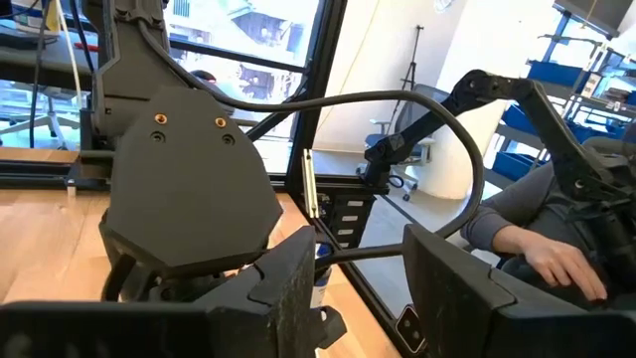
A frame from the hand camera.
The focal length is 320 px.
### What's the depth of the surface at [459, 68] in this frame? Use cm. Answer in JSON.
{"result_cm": 322.9}

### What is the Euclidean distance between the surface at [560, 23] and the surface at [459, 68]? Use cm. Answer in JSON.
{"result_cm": 102.1}

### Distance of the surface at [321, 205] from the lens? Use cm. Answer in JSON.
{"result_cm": 81.6}

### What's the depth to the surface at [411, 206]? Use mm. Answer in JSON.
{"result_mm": 2966}

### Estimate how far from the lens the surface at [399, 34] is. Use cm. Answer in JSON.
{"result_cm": 315.0}

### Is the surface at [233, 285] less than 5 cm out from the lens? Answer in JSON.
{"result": false}

